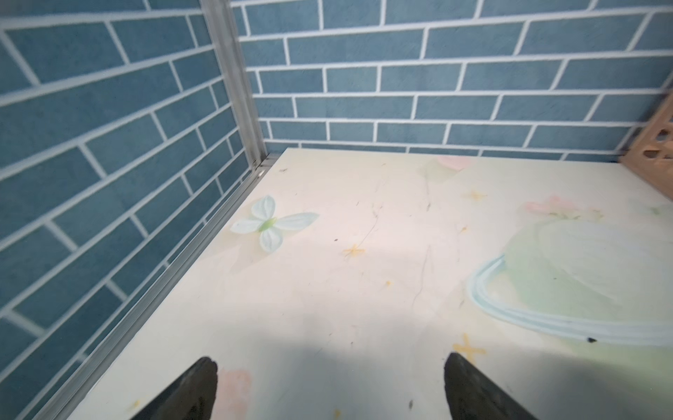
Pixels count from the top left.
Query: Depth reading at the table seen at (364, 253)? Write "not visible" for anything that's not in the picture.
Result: 26.4 centimeters
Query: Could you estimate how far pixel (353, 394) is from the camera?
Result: 17.1 centimeters
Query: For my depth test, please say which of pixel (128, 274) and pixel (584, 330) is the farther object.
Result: pixel (128, 274)
